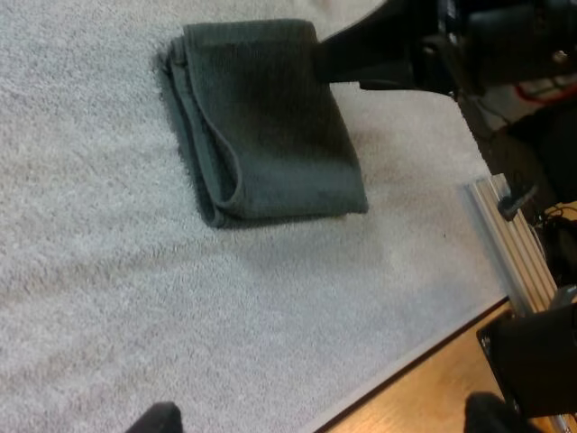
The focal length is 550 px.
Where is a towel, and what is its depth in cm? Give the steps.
Pixel: (267, 151)
Opposite edges: (228, 22), (287, 217)
Size in pixels = sqrt((287 - 228)^2 + (217 - 22)^2) = 204 px
True size ≈ 14.1 cm
Distance = focal length * true size / size in pixels = 550 * 14.1 / 204 = 38.0 cm
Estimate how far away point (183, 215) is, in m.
0.33
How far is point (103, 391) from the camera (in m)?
0.28
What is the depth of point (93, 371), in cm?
27.4
